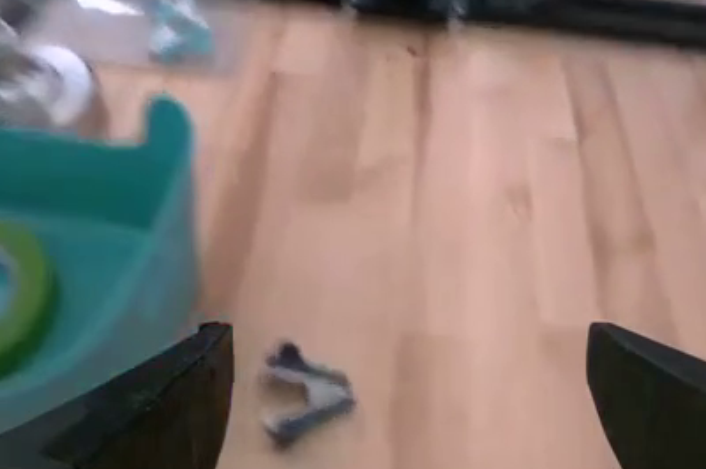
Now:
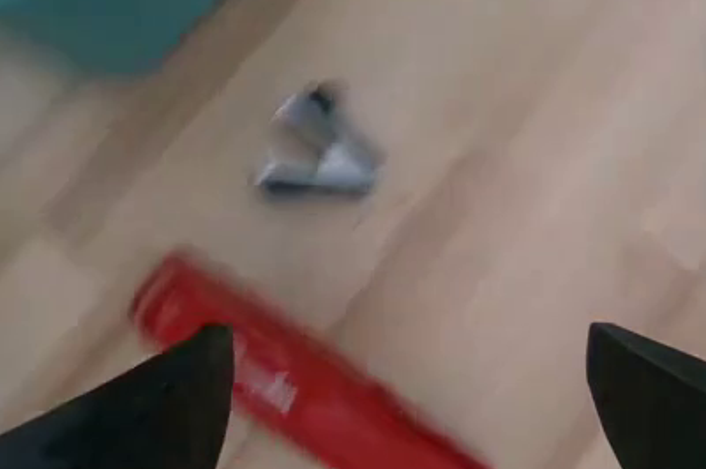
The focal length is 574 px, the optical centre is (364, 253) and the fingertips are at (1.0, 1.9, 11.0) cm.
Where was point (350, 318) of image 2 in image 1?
out of view
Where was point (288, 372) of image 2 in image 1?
out of view
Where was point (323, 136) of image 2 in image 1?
[299, 374]
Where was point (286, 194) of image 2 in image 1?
[295, 433]
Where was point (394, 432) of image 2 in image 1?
out of view
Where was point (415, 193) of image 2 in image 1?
[385, 387]
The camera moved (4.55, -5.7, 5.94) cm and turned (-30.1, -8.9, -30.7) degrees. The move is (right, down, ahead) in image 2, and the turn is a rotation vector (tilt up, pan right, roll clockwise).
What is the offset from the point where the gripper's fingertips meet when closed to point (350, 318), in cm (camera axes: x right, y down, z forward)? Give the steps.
In image 1: out of view, so can't triangulate
Depth by eye: about 27.4 cm
Right of the camera = (x - centre x) * depth / focal length = (350 - 364) * 27.4 / 574 = -0.7 cm
Down from the camera = (y - centre y) * depth / focal length = (318 - 253) * 27.4 / 574 = 3.1 cm
From the fingertips = (right, down, depth) - fingertips = (-0.7, 3.1, 27.4) - (1.0, 1.9, 11.0) = (-1.7, 1.2, 16.4) cm
Would the fingertips close on that exact spot? no
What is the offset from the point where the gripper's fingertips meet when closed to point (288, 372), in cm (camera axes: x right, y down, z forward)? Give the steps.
In image 1: out of view, so can't triangulate
Depth by eye: about 21.2 cm
Right of the camera = (x - centre x) * depth / focal length = (288 - 364) * 21.2 / 574 = -2.8 cm
Down from the camera = (y - centre y) * depth / focal length = (372 - 253) * 21.2 / 574 = 4.4 cm
From the fingertips = (right, down, depth) - fingertips = (-2.8, 4.4, 21.2) - (1.0, 1.9, 11.0) = (-3.8, 2.5, 10.2) cm
Would the fingertips close on that exact spot? no
